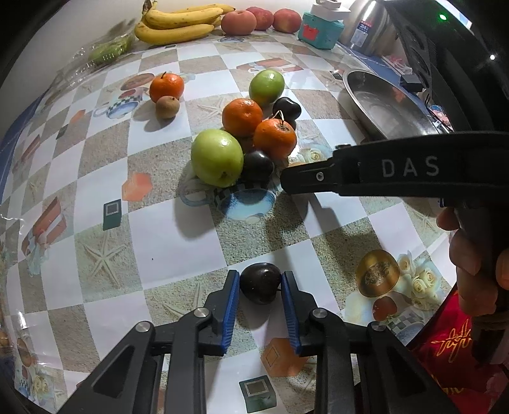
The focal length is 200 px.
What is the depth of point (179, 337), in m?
0.06
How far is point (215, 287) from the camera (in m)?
0.13
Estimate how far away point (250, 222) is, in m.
0.15
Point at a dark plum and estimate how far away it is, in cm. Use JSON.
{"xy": [260, 283], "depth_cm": 11.6}
